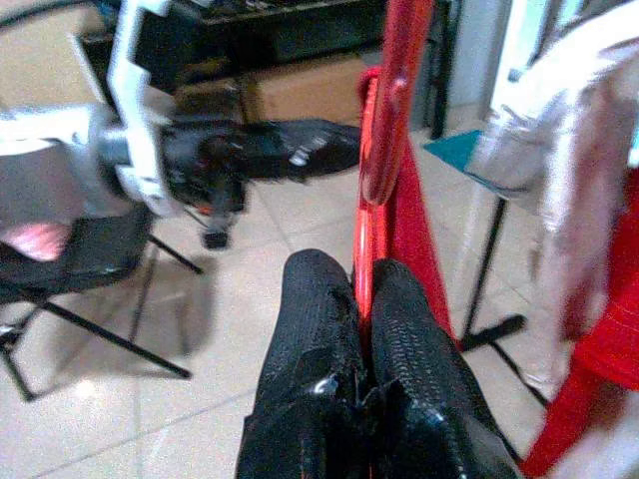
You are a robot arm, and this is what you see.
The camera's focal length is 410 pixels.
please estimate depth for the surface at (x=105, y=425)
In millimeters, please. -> 945 millimeters
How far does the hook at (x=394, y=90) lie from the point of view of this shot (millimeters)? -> 59 millimeters
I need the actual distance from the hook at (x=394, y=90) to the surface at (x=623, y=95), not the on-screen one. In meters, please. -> 0.528 meters
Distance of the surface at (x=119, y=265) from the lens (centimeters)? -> 81.5 centimeters
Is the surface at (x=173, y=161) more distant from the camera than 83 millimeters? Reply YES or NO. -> YES
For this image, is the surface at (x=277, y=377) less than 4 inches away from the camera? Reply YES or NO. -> YES
